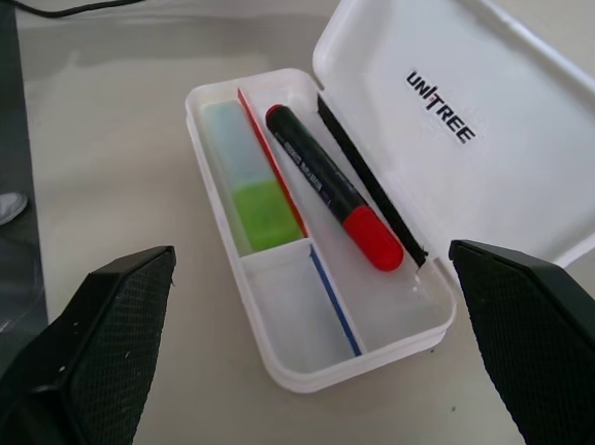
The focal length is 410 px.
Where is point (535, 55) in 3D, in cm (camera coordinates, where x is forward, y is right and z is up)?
(16.2, 9.4, 6.6)

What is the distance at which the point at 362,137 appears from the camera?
24.0 centimetres

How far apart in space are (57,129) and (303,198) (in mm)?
173

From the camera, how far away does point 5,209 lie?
1.031 metres

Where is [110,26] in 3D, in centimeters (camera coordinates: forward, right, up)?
(33.8, -15.9, 16.8)

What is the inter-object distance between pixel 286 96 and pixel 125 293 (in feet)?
0.770

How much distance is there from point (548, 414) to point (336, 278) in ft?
0.454

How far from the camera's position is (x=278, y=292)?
7.75 inches

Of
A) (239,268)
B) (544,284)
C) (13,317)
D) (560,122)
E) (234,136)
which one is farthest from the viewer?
(13,317)

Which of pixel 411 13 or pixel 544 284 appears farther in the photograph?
pixel 411 13

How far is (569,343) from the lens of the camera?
6.3 centimetres

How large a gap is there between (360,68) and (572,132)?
0.129 m

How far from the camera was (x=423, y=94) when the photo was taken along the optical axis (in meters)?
0.210

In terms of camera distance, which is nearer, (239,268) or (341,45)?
(239,268)

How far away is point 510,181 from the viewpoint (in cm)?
17.2

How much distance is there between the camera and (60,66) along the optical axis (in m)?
0.304

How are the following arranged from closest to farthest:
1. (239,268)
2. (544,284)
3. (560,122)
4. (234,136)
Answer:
1. (544,284)
2. (560,122)
3. (239,268)
4. (234,136)

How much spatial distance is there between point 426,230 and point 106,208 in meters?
0.173

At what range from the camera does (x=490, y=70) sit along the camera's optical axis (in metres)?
0.180

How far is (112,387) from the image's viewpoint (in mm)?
65

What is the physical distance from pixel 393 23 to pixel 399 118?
2.16 inches

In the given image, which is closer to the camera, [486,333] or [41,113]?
[486,333]

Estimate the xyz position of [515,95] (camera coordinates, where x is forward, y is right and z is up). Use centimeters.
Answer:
(17.1, 9.0, 5.3)
